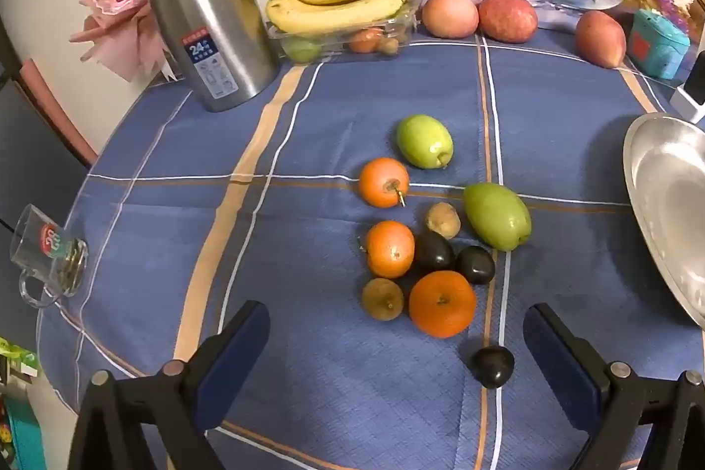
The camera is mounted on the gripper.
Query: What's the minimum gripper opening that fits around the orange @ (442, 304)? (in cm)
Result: 3.8 cm
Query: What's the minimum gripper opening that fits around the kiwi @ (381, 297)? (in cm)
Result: 2.5 cm
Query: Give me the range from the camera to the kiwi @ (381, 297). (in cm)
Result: 17.5 cm
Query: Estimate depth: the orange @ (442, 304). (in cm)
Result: 16.0 cm
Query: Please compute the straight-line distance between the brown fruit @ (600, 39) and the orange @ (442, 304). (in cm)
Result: 36.4 cm
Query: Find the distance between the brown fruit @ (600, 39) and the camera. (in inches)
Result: 10.5 in
